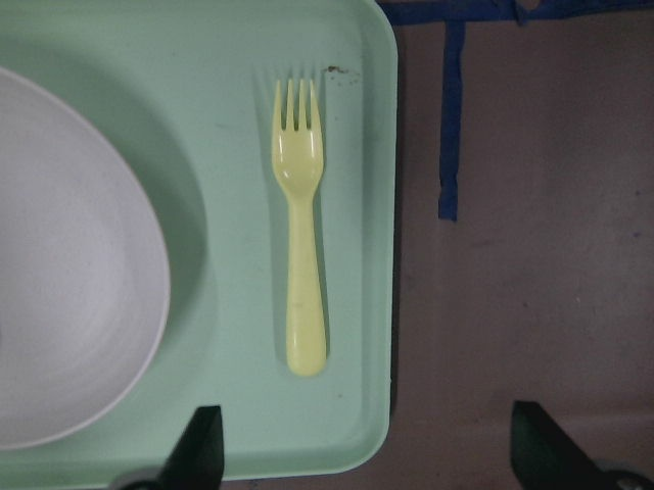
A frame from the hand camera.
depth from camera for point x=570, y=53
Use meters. It's 0.237 meters away.
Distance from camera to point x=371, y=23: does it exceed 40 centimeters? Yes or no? no
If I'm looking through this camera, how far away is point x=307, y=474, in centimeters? 28.1 centimeters from the camera.
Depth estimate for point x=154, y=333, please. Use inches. 9.8 inches or so.
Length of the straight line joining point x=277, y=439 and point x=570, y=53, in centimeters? Roughly 26.7 centimeters in a straight line.
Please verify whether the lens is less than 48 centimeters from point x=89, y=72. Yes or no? yes
